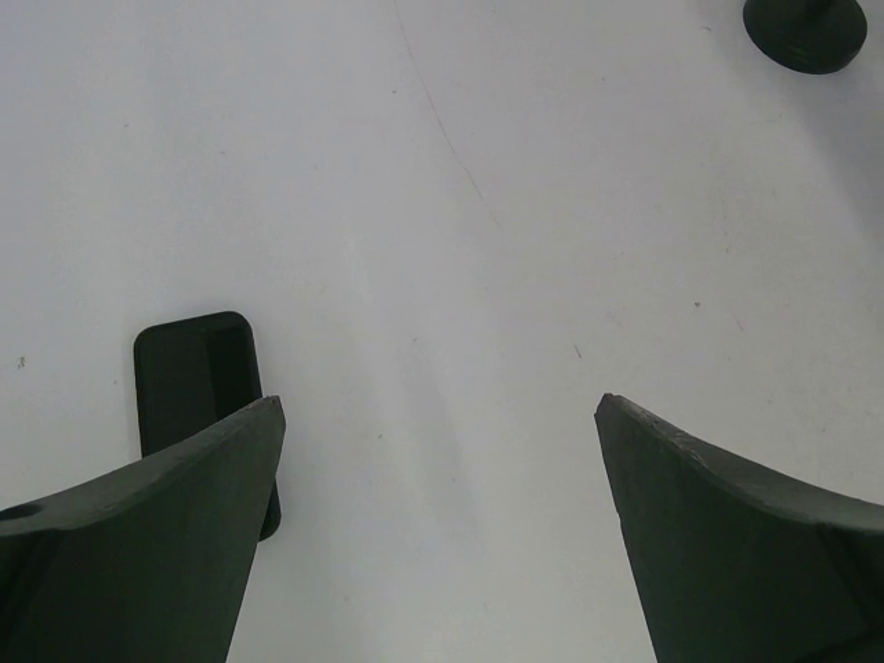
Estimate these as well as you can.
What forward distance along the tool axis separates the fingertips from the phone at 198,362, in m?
0.129 m
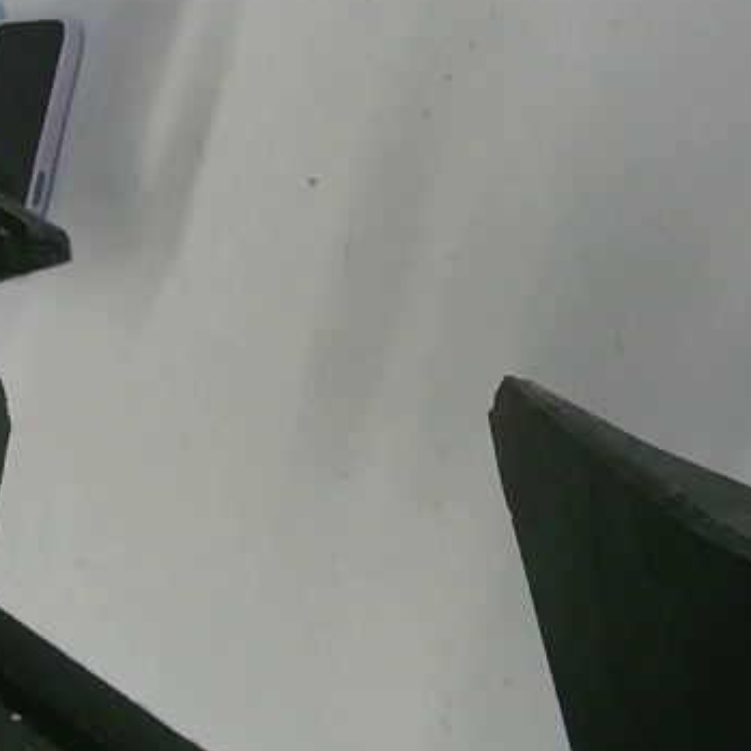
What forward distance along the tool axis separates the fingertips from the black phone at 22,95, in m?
0.309 m
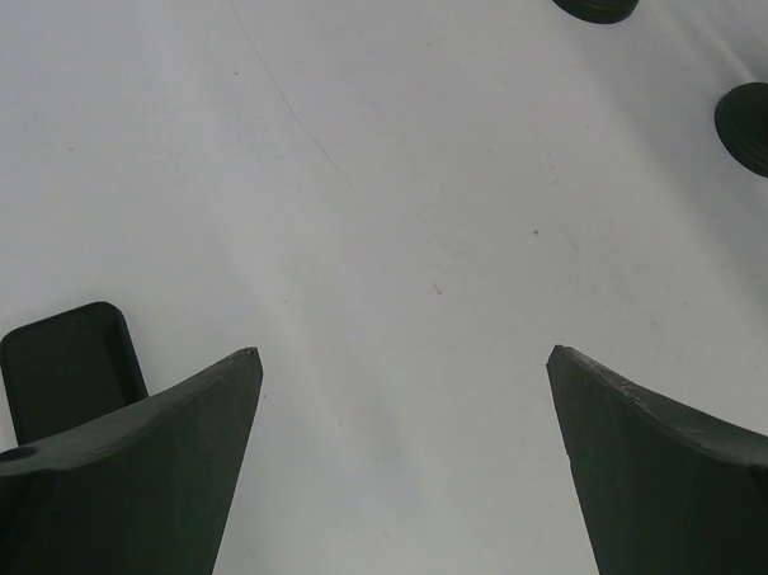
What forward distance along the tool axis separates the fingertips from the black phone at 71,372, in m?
0.082 m
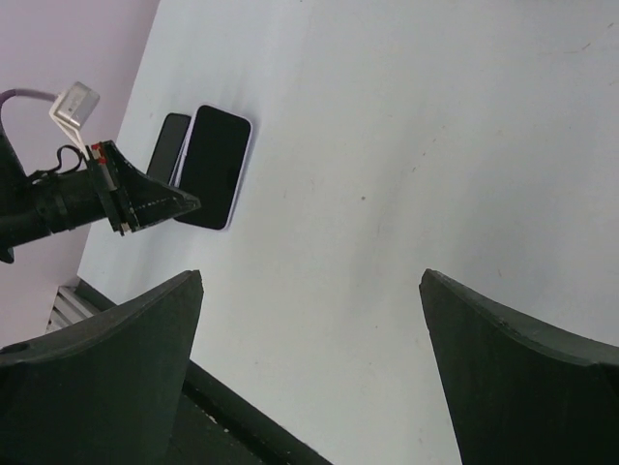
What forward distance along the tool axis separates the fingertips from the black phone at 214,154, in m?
0.290 m
